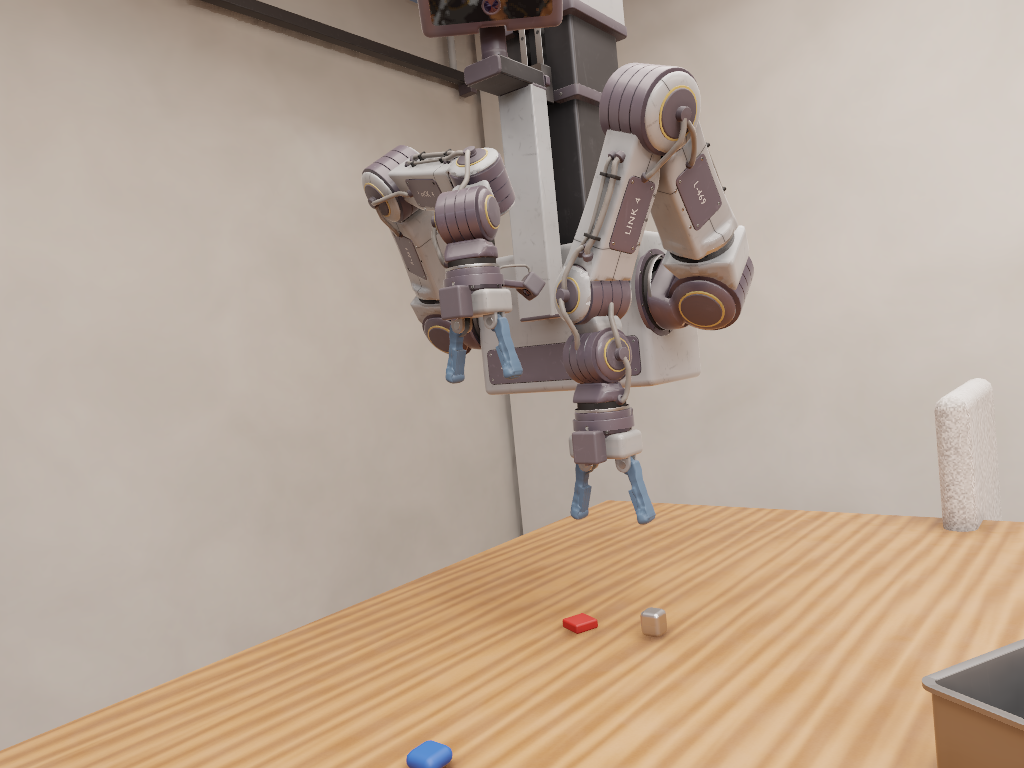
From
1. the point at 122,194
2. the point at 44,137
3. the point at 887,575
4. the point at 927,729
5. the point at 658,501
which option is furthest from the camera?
the point at 658,501

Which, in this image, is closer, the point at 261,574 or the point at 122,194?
the point at 122,194

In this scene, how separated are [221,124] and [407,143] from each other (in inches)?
31.92

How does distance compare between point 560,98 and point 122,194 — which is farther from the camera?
point 122,194

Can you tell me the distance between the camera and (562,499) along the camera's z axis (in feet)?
10.445

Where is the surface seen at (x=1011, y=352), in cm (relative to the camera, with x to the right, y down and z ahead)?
(143.3, -9.0, 215.4)

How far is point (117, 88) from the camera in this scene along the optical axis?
2093 millimetres

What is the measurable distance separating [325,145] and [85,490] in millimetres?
1389

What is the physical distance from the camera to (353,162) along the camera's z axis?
2.745 m

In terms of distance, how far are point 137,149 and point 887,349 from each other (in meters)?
2.318

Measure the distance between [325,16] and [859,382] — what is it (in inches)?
87.64

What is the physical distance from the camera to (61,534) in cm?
192.5

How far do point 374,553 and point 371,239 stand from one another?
1.156 meters

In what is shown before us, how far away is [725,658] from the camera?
82.9cm

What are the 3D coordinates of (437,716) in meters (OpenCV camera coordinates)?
(-0.075, 0.336, 0.759)

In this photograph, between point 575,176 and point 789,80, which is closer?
point 575,176

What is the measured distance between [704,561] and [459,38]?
2.766 meters

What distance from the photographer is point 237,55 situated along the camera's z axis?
239.4 cm

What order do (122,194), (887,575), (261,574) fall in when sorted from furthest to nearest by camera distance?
(261,574)
(122,194)
(887,575)

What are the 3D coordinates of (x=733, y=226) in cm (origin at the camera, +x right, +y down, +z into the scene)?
(26.5, -18.8, 89.8)

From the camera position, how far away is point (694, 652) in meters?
0.852

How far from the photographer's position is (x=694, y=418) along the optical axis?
277.7 cm

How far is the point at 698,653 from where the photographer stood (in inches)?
33.41
